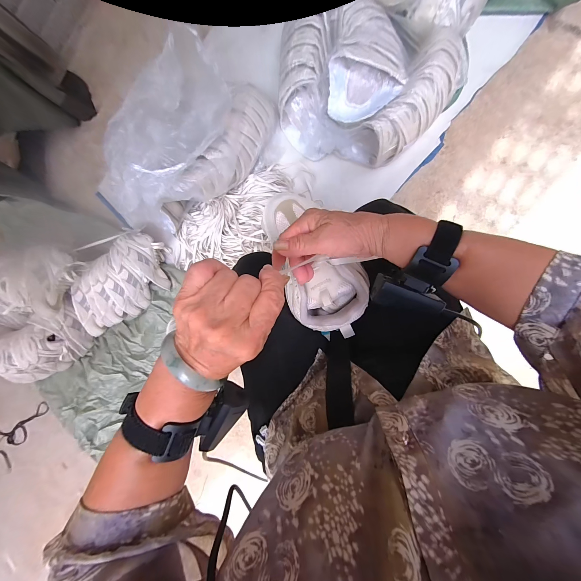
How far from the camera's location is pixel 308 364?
37.4 cm

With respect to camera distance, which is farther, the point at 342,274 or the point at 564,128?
the point at 564,128

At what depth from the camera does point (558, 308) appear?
179 mm

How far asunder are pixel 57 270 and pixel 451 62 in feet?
3.835

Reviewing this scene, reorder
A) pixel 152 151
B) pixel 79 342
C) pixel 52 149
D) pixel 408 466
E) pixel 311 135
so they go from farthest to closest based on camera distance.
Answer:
pixel 52 149 > pixel 79 342 > pixel 311 135 > pixel 152 151 > pixel 408 466

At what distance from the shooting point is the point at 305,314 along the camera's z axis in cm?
35.5

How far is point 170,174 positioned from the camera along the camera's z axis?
0.545 metres

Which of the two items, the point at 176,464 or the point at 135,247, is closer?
the point at 176,464

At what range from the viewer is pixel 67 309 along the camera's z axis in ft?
2.577

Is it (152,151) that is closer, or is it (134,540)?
(134,540)

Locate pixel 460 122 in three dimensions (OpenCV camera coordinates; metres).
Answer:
(0.497, -0.493, 0.726)

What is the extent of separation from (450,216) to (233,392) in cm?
78.6

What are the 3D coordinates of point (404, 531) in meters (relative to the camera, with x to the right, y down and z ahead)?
(0.065, 0.138, 0.142)

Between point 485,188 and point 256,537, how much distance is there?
3.096ft

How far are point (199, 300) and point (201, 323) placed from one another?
0.018 metres

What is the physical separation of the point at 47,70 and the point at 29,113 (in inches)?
10.83

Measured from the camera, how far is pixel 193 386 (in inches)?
7.88

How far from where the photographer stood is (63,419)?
0.878m

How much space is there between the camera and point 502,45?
28.10 inches

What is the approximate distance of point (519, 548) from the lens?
128mm

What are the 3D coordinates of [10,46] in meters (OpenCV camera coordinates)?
(-0.945, -0.823, 0.835)

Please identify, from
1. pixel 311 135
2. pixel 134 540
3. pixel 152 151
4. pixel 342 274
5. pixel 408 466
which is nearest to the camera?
pixel 408 466

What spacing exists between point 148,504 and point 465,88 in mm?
1135
